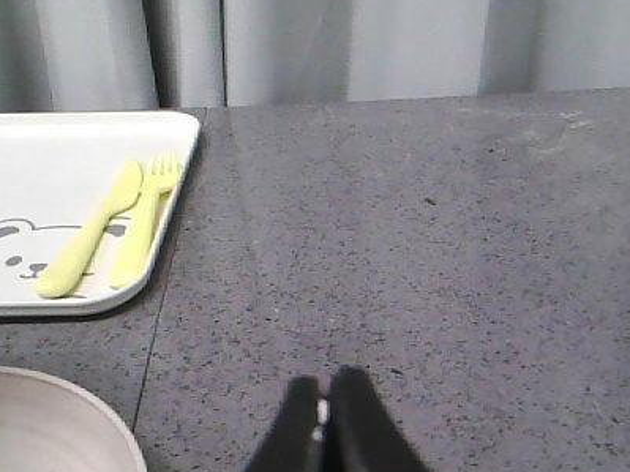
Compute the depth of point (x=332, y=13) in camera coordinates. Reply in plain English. The camera's distance to point (x=332, y=13) comes out to 68.0cm.
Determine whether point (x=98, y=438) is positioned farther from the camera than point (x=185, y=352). Nope.
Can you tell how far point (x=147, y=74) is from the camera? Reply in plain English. The camera is separated from point (x=147, y=74) by 68.1cm.
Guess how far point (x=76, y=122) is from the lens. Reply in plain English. The camera's distance to point (x=76, y=122) comes out to 63.5cm.
